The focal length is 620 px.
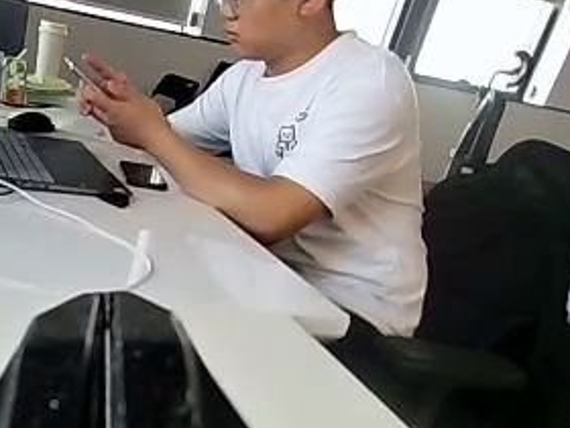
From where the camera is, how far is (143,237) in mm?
750

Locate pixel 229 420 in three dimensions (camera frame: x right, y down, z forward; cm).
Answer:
(-0.6, 2.2, 6.6)

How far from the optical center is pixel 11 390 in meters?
0.064

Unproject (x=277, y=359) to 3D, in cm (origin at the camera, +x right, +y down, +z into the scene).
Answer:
(-0.5, 12.8, 54.9)

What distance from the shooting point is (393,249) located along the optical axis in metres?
1.111

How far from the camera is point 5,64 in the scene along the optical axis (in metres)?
1.361

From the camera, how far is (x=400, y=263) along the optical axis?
111.8cm

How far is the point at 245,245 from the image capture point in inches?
32.82

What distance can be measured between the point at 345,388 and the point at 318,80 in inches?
25.50

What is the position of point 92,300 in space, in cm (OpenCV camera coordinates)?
(-2.8, 1.3, 8.8)

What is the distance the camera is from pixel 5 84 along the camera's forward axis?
1340mm

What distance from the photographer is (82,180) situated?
34.43 inches

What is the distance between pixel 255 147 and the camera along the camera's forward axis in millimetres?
1147
